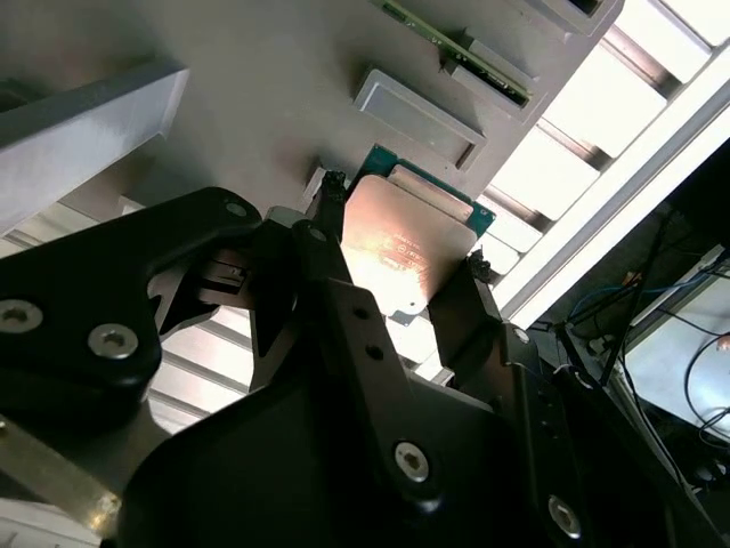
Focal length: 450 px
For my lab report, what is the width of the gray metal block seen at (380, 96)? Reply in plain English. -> I'd estimate 0.6 inches.
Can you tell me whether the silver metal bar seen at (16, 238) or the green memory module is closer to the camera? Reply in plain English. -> It looks like the green memory module is nearer.
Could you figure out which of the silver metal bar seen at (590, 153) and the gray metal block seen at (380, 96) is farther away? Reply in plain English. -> The silver metal bar is more distant.
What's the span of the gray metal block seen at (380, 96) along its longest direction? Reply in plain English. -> Maybe 2.2 inches.
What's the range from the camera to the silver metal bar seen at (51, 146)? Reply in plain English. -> That's 4.7 inches.
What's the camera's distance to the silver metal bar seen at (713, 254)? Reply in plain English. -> About 35.6 inches.
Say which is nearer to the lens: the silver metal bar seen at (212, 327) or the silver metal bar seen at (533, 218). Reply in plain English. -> The silver metal bar seen at (533, 218), I think.
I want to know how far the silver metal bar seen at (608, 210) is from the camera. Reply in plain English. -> It's roughly 9.0 inches from the lens.
